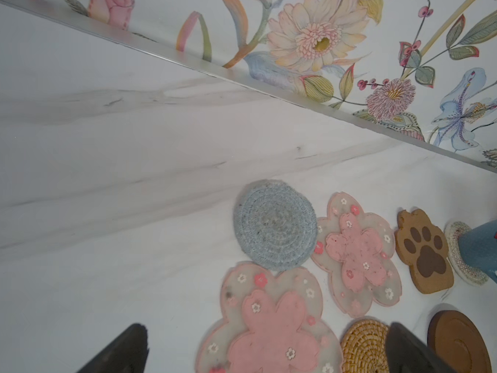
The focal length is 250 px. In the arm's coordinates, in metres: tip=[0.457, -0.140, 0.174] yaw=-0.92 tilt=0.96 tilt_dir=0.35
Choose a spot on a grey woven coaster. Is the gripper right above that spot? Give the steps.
Grey woven coaster: pixel (274, 214)
Spot straight below the gripper: (196, 330)
Error right in the picture ≈ 0.080 m
Error up in the picture ≈ 0.118 m
Picture right, in the arm's axes = (cos(yaw), sin(yaw)) = (cos(-0.92), sin(-0.92)) = (0.606, -0.796)
Picture up, in the arm's axes = (-sin(yaw), cos(yaw)) = (0.796, 0.606)
Move = error right × picture right + error up × picture up = 0.080 × (0.606, -0.796) + 0.118 × (0.796, 0.606) = (0.142, 0.008) m
Goal = tip + move = (0.457, -0.140) + (0.142, 0.008) = (0.599, -0.132) m
Distance to move = √(0.142² + 0.008²) = 0.142 m
Lined up (within 0.02 m)? 0.142 ≥ 0.02, so no
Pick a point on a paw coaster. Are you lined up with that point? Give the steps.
Paw coaster: pixel (420, 244)
Spot straight below the gripper: (196, 330)
Error right in the picture ≈ 0.331 m
Error up in the picture ≈ 0.104 m
Picture right, in the arm's axes = (cos(yaw), sin(yaw)) = (cos(-0.92), sin(-0.92)) = (0.606, -0.796)
Picture up, in the arm's axes = (-sin(yaw), cos(yaw)) = (0.796, 0.606)
Move = error right × picture right + error up × picture up = 0.331 × (0.606, -0.796) + 0.104 × (0.796, 0.606) = (0.283, -0.200) m
Goal = tip + move = (0.457, -0.140) + (0.283, -0.200) = (0.740, -0.340) m
Distance to move = √(0.283² + (-0.200)²) = 0.347 m
Lined up (within 0.02 m)? 0.347 ≥ 0.02, so no
